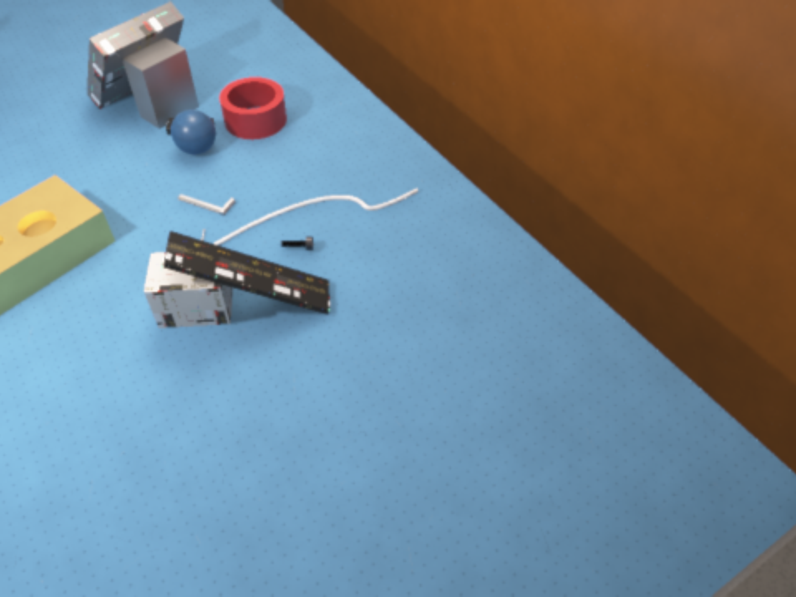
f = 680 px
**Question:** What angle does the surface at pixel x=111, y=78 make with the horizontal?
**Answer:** 58 deg

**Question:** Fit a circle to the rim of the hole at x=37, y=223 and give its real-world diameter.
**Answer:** 48 mm

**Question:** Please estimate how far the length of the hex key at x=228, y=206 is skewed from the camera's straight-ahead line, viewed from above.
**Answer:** 68 deg

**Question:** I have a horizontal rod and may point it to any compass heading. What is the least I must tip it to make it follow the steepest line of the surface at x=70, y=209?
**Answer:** 0 deg

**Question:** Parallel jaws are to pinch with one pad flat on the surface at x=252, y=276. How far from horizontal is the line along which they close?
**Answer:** 60 deg

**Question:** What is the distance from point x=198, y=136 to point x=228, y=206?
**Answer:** 128 mm

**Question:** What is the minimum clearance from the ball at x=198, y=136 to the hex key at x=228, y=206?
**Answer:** 81 mm

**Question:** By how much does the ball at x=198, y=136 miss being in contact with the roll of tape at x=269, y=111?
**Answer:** 28 mm

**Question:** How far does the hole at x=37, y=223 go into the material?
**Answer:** 15 mm

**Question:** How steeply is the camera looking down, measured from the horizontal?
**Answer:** 50 deg

